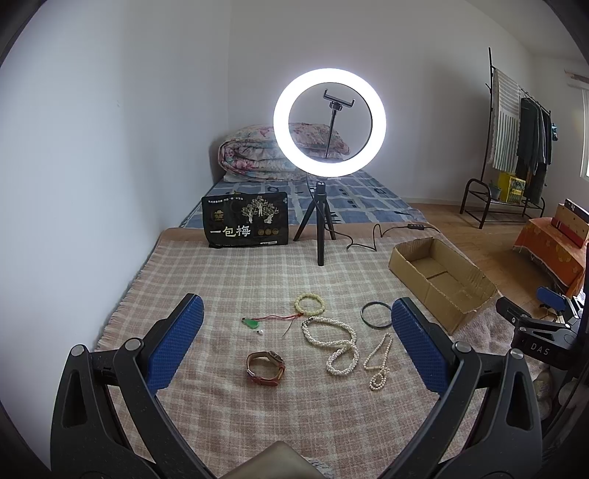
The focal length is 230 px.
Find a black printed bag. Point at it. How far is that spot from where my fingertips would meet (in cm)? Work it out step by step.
Where the fingertips would meet: pixel (294, 291), depth ≈ 13.1 cm
Black printed bag: pixel (244, 224), depth ≈ 60.6 cm
Forward = object depth - fingertip depth = 60.6 - 13.1 = 47.5 cm
Right of the fingertips ≈ -13.7 cm
Down from the fingertips ≈ -5.4 cm
Distance = √(forward² + right² + down²) = √(47.5² + (-13.7)² + (-5.4)²) = 49.7 cm
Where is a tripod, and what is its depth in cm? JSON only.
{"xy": [321, 235], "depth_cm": 57.3}
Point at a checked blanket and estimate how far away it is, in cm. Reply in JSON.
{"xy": [228, 279], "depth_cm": 50.0}
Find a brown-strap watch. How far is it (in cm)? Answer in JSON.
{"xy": [265, 368], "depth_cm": 31.1}
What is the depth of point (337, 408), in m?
0.25
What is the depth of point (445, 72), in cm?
132.3
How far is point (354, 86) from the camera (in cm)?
40.8
